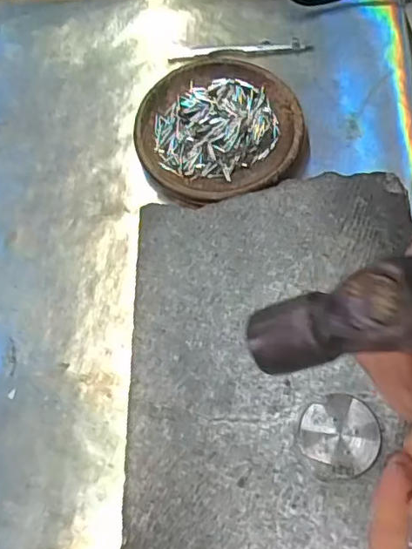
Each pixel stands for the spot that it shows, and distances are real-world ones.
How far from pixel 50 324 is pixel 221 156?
0.156m

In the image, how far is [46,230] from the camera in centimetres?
38.9

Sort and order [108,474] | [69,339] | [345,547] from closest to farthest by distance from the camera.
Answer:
[345,547]
[108,474]
[69,339]

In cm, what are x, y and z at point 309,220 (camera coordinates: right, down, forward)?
(5.7, -3.0, 31.0)

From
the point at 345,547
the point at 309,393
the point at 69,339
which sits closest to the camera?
the point at 345,547

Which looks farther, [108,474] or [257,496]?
[108,474]

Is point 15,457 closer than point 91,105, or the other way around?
point 15,457

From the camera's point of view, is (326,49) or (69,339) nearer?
(69,339)

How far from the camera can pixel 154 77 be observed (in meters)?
0.427

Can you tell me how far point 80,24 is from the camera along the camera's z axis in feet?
1.489

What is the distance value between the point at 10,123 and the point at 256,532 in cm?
32.8

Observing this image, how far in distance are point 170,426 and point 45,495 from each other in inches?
3.90

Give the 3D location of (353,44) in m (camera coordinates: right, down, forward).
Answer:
(0.111, -0.174, 0.421)

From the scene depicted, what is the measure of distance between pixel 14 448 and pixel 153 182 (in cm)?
18.1

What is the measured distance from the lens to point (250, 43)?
42.8 centimetres

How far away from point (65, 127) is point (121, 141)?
47 mm

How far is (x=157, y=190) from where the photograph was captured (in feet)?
1.244

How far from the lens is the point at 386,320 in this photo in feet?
0.423

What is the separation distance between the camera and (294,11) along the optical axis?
0.432 m

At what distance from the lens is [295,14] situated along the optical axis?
17.03 inches

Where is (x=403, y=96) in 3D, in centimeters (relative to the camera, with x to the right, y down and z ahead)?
(14.0, -12.6, 39.5)

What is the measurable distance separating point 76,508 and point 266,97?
11.20 inches

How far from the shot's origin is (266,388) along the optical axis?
0.277 meters
